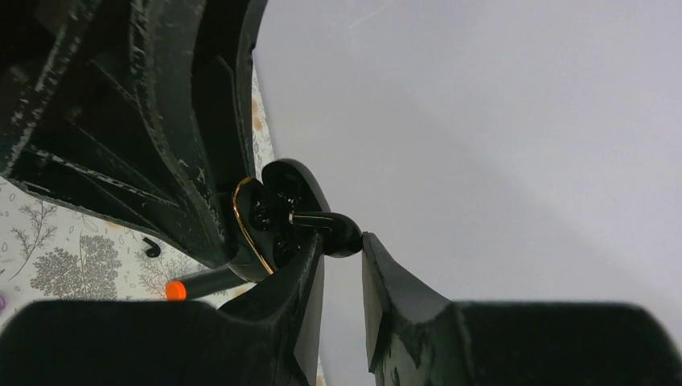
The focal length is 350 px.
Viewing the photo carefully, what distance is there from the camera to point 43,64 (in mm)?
84

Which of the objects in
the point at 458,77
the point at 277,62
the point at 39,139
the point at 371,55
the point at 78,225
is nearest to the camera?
the point at 39,139

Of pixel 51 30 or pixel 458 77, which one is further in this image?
pixel 458 77

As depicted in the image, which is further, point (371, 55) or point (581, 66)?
point (371, 55)

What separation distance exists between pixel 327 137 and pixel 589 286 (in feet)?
1.68

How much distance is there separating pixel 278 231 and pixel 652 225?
575 mm

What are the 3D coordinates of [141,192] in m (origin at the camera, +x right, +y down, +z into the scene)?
(-0.071, -0.002, 0.120)

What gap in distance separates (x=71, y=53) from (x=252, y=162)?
8.3 cm

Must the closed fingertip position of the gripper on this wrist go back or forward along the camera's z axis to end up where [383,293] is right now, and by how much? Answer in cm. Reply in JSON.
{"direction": "back", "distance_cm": 6.3}

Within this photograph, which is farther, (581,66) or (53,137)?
(581,66)

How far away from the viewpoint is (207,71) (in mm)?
125

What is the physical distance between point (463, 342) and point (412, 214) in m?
0.61

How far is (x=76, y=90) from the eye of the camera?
0.09 meters

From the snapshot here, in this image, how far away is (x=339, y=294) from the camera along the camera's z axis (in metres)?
0.73

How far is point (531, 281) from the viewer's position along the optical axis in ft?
1.85

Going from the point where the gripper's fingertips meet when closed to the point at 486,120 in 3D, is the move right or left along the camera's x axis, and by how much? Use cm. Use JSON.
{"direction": "right", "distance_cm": 23.2}

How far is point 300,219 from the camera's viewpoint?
5.52 inches

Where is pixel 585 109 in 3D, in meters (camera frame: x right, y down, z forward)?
(0.352, -0.127, 0.502)

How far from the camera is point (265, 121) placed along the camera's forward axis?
0.75 metres

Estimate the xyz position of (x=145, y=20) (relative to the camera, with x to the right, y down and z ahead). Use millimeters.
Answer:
(-39, -35, 68)

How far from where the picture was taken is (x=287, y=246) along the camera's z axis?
0.14m

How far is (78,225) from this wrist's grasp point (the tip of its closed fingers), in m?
0.41

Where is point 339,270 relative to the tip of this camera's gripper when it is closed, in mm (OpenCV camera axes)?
(-9, 135, 577)

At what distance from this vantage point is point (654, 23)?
0.46 m

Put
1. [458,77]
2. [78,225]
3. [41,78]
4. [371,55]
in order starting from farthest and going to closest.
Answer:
[371,55] → [458,77] → [78,225] → [41,78]

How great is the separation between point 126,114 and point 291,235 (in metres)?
0.07

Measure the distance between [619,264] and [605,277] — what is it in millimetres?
27
